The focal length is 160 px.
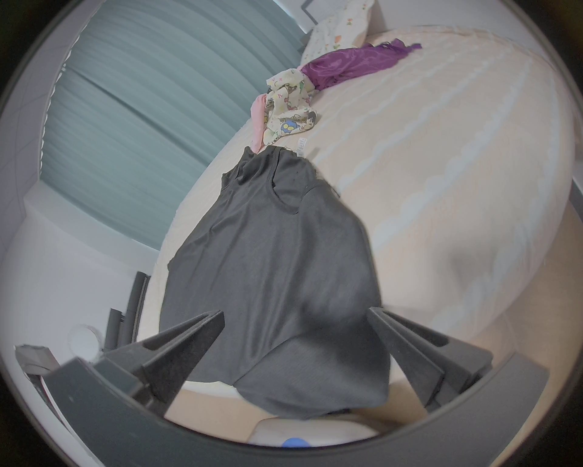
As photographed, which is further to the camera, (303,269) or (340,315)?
(303,269)

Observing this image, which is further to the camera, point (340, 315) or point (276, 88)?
point (276, 88)

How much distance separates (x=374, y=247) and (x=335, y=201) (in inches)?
2.39

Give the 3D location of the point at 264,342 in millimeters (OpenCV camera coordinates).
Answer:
(-26, 105, 133)

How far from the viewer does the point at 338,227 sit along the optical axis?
13.7 centimetres

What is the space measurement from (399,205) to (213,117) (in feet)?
5.589

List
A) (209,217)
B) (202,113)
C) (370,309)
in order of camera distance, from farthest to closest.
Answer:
(202,113)
(209,217)
(370,309)

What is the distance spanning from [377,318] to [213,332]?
0.094 metres

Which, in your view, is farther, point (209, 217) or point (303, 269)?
point (209, 217)

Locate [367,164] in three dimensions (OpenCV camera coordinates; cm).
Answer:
(8.3, -7.5, 15.3)

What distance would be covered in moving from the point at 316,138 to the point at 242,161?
9.46 inches

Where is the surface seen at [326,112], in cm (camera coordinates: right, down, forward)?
(7.2, -25.1, 27.2)

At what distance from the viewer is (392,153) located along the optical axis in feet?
0.446

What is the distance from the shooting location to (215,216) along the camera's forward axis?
0.364 metres

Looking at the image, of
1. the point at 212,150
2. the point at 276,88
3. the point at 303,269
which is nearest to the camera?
the point at 303,269

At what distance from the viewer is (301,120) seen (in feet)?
0.942

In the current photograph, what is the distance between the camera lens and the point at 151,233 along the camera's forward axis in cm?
181.8

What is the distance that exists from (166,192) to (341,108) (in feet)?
6.735

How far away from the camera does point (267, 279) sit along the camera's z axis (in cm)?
16.7

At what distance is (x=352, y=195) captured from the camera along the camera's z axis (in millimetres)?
151

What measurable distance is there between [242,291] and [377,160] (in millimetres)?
217

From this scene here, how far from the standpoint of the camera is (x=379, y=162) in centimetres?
14.3

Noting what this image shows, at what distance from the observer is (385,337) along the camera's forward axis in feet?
0.218
